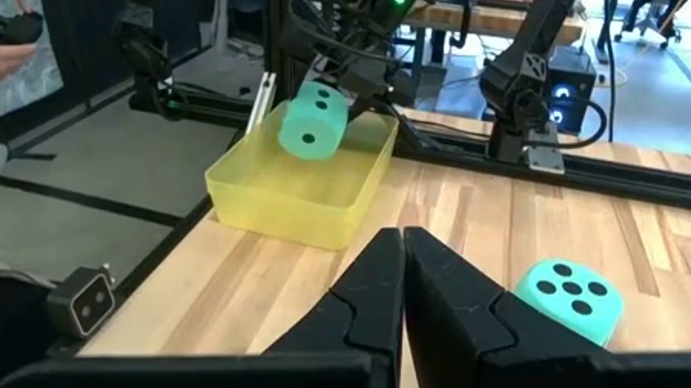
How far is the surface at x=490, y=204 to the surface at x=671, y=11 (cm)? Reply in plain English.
The straight-line distance between the surface at x=490, y=204 and the surface at x=671, y=11 is 409.1 cm.
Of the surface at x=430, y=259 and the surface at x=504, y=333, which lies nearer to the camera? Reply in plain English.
In the depth comparison of the surface at x=430, y=259 and the surface at x=504, y=333, the closer one is the surface at x=504, y=333.
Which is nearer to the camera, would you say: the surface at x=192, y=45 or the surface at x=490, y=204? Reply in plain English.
The surface at x=192, y=45 and the surface at x=490, y=204 differ in depth, and the closer of them is the surface at x=490, y=204.
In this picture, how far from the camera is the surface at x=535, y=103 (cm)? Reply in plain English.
The surface at x=535, y=103 appears at a camera distance of 68.3 cm.
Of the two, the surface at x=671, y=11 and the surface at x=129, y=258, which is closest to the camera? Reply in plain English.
In the comparison between the surface at x=671, y=11 and the surface at x=129, y=258, the closer to the camera is the surface at x=129, y=258.
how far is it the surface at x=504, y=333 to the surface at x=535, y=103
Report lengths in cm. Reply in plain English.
The surface at x=504, y=333 and the surface at x=535, y=103 sit about 68.4 cm from each other.
